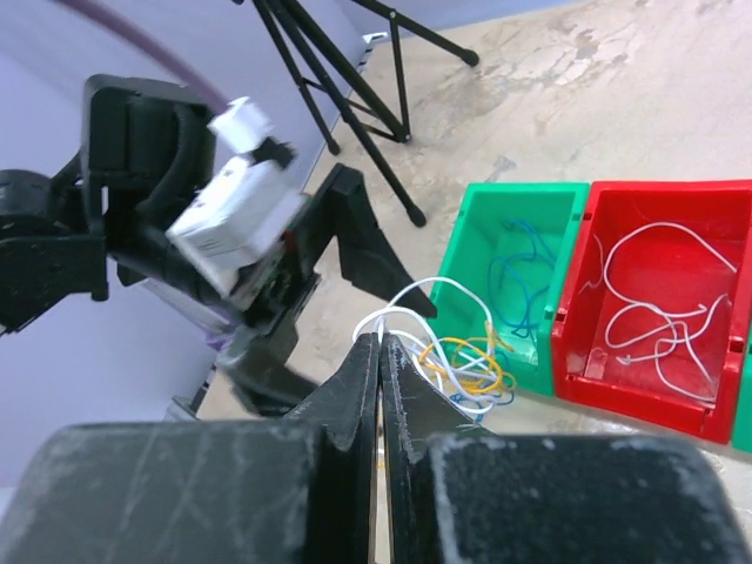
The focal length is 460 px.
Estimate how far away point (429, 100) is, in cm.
68.0
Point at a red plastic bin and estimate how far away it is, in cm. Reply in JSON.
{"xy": [662, 267], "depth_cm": 40.2}
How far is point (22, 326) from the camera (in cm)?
25.3
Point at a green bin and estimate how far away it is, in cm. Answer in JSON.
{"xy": [512, 240], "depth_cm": 50.2}
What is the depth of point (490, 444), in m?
0.033
